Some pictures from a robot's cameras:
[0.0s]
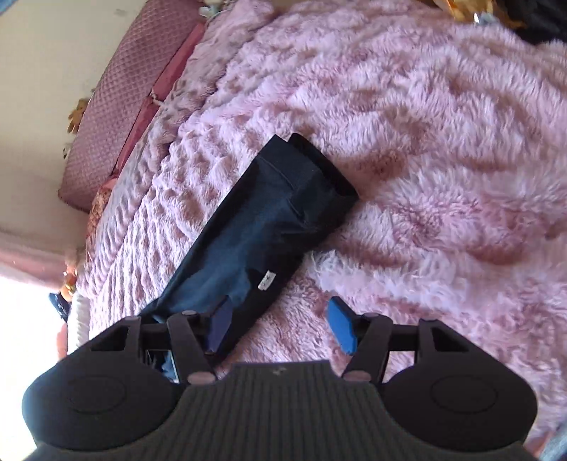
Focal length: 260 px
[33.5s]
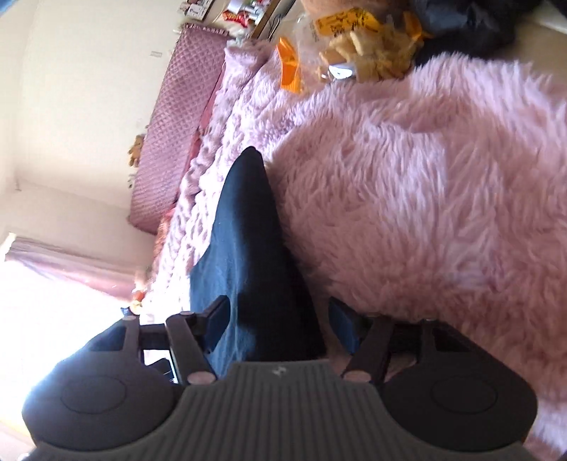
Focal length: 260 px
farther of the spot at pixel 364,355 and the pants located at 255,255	The pants located at 255,255
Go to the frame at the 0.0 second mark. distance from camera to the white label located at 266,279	25.5 centimeters
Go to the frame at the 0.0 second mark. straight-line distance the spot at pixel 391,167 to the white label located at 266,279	15.6 centimeters
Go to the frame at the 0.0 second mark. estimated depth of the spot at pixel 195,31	122.3 centimeters
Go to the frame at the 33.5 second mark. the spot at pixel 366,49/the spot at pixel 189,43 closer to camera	The spot at pixel 366,49
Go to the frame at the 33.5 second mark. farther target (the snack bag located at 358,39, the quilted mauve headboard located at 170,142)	The quilted mauve headboard
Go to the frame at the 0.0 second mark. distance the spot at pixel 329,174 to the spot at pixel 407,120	9.8 centimeters
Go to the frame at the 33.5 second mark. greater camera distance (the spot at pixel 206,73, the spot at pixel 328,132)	The spot at pixel 206,73
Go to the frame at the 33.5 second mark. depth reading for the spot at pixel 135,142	214.5 centimeters
